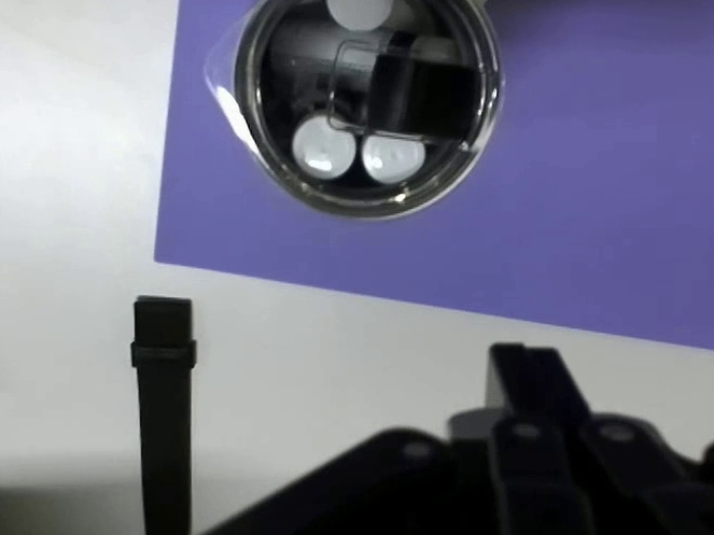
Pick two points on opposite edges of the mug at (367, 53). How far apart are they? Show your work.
Real span ≈ 8.3 cm
Opposite edges: (243, 25), (503, 84)
Apparent span = √((503 - 243)² + (84 - 25)²) = 267 px
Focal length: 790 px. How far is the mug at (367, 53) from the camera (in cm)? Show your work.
Depth = focal length · real span / apparent span = 790 · 8.3 / 267 = 24.6 cm
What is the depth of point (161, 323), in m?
0.38
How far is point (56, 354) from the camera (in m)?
0.39
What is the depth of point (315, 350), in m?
0.40
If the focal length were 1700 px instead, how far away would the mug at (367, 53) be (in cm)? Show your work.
Depth = focal length · real span / apparent span = 1700 · 8.3 / 267 = 52.8 cm
